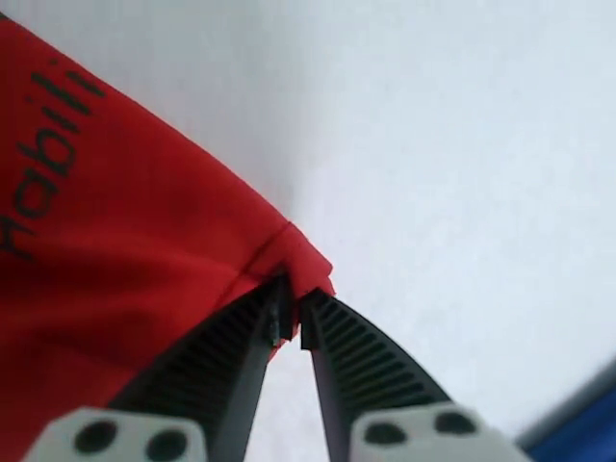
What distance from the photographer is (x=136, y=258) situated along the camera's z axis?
0.14 m

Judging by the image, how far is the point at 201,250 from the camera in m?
0.15

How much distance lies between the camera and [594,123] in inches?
6.19

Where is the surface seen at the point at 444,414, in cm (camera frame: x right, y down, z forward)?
(2.3, 3.3, 7.8)

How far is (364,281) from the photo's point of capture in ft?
0.55

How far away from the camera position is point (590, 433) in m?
0.17

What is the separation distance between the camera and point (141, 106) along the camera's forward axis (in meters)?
0.14

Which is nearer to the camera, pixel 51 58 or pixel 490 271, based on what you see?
pixel 51 58

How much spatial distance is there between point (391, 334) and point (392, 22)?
11.4 cm

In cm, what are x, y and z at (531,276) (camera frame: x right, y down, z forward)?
(8.4, 1.8, 17.0)

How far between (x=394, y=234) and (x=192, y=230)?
7.3 cm

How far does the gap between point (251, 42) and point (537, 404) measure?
0.18 m

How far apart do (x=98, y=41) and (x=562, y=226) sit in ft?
0.58

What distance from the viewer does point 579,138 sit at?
0.519ft

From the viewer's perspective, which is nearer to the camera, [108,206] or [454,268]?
[108,206]

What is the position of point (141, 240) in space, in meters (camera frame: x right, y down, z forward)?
(-0.057, 0.003, 0.142)

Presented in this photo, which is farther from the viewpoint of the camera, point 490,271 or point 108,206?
point 490,271

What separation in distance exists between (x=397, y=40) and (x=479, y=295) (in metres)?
0.10

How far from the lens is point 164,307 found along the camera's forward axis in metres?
0.15

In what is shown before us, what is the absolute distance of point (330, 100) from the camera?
150mm

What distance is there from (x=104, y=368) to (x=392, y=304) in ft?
0.35
